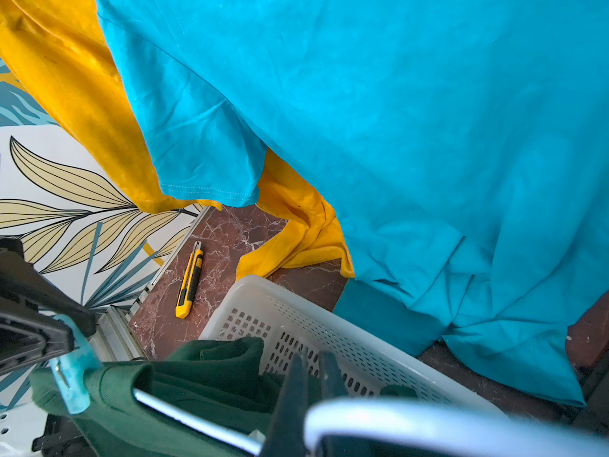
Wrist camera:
Input: how far is the white perforated basket located at (260, 310) away from the gripper tips
(in centimetres)
Output: 33.1 cm
